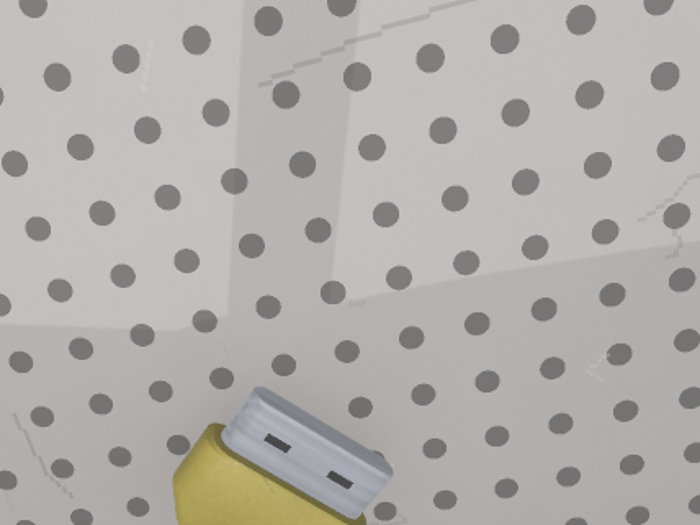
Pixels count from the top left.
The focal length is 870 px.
Q1. Depth of the surface at (372, 170) from the viewer, in inches? Just the number.
A1. 5

Q2. If you measured straight from the surface at (291, 509) to the surface at (372, 170) with a ruler, what would you get, in inches? Just the number.
A2. 2

Q3. At what distance from the camera does the surface at (620, 341) appear, in inches? Just the number.
A3. 6

Q4. The plug near (278, 488) and the surface at (635, 282): distance, in inches? Just the number.
A4. 3

Q5. Tell me the distance from the viewpoint to the surface at (291, 509). Use inches. Just the number.
A5. 6

